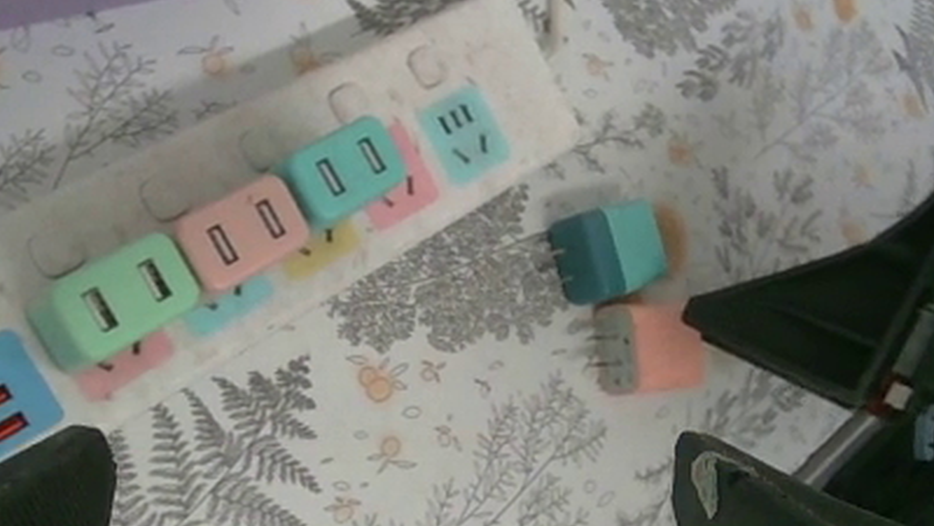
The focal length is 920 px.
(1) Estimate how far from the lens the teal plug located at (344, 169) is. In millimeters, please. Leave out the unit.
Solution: 297
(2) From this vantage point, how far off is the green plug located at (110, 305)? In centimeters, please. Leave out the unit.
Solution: 25.8
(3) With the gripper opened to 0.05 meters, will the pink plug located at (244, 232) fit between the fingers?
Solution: Yes
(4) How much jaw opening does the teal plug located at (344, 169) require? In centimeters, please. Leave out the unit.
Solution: 2.6
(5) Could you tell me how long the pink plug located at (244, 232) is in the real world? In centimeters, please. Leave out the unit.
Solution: 3.9
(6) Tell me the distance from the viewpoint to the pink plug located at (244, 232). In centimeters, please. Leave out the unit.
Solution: 28.0
